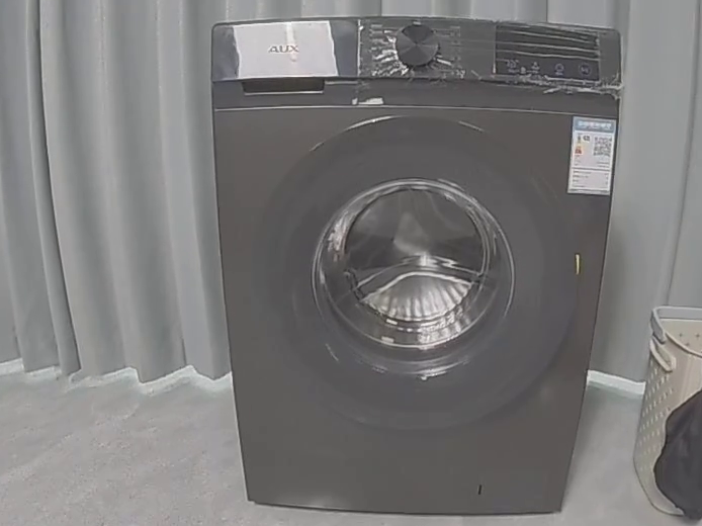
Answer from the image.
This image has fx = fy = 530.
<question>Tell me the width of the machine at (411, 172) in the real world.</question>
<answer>58.5cm.</answer>
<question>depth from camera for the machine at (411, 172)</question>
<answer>73.8cm.</answer>
